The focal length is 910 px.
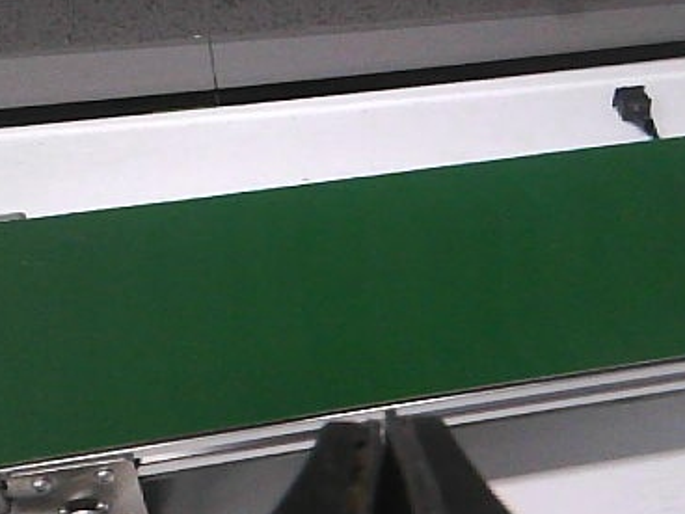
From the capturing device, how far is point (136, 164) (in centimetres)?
60.8

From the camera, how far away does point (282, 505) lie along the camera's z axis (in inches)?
3.69

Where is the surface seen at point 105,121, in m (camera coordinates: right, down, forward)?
(-0.164, -0.093, 0.642)

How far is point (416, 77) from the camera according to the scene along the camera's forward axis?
2.191ft

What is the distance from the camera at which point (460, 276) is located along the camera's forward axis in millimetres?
430

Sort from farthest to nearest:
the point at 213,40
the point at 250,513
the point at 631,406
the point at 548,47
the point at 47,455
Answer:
the point at 548,47, the point at 213,40, the point at 631,406, the point at 250,513, the point at 47,455

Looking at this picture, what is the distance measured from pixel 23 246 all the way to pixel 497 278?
9.07 inches

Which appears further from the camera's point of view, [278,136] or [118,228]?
[278,136]

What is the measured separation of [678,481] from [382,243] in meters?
0.18

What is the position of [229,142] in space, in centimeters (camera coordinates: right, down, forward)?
(-7.6, -7.8, 62.4)

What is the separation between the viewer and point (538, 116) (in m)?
0.64

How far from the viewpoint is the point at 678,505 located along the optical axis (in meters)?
0.42

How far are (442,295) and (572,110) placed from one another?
10.85 inches

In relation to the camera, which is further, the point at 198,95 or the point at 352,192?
the point at 198,95

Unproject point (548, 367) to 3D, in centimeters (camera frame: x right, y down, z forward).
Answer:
(8.9, 4.8, 38.9)

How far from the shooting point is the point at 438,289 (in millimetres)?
424

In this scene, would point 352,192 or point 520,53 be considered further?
point 520,53

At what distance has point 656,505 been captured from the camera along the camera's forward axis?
0.42m

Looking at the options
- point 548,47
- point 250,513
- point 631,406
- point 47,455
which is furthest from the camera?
point 548,47

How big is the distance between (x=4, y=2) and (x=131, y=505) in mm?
344

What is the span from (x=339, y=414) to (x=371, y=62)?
343 mm

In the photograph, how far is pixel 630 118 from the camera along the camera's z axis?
624mm

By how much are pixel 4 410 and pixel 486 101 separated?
400mm
